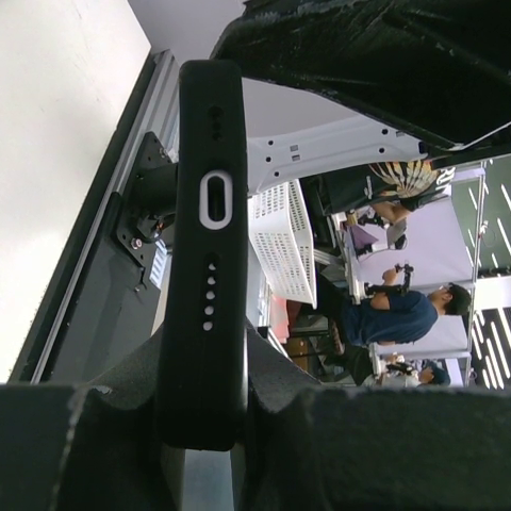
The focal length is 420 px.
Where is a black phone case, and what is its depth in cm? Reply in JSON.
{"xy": [202, 385], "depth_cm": 6.2}
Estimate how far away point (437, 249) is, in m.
3.801
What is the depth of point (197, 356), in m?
0.063
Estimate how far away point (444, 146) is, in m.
0.119
